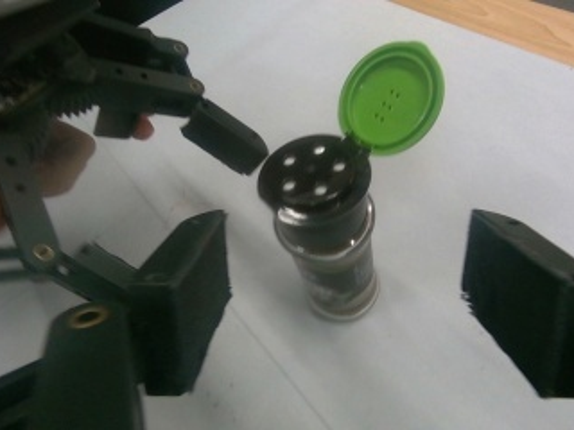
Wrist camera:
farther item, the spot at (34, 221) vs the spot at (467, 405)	the spot at (467, 405)
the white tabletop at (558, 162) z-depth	0.234 meters
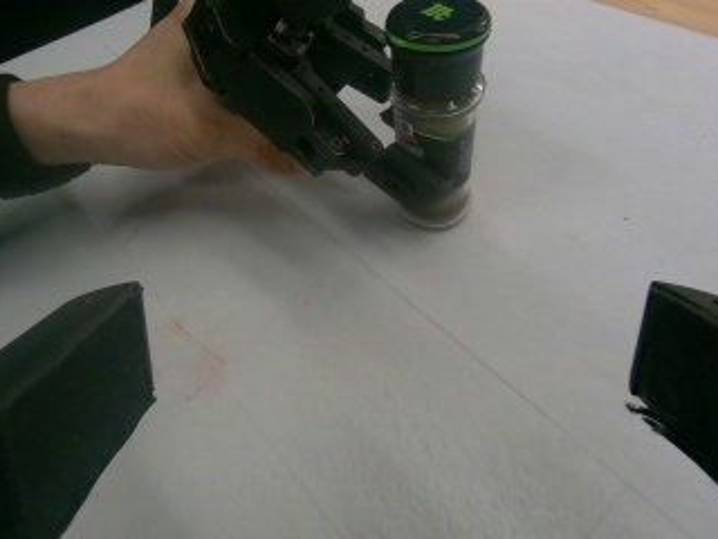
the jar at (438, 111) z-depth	0.202 meters
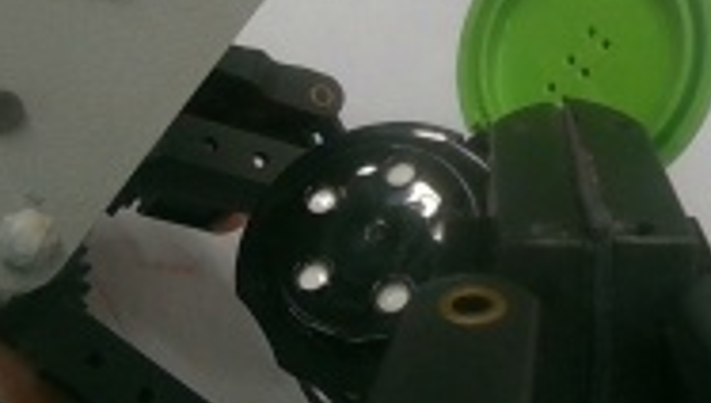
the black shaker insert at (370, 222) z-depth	0.115 meters
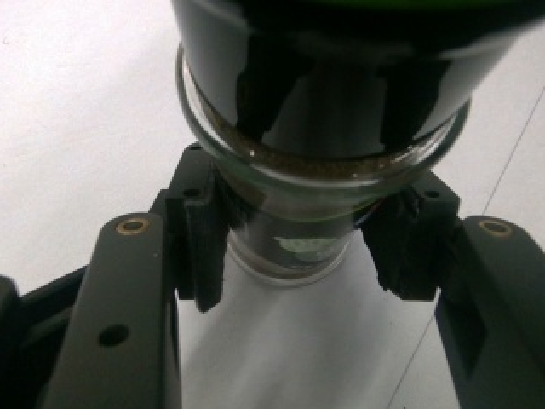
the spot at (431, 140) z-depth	0.043 meters
